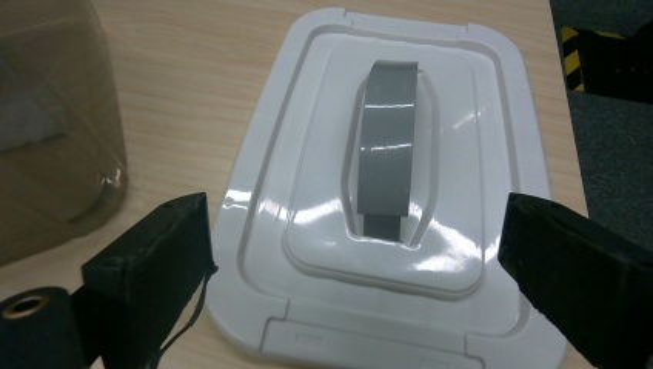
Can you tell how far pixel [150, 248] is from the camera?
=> 6.5 cm
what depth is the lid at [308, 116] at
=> 21.8 cm
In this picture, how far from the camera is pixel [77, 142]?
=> 20.3 cm
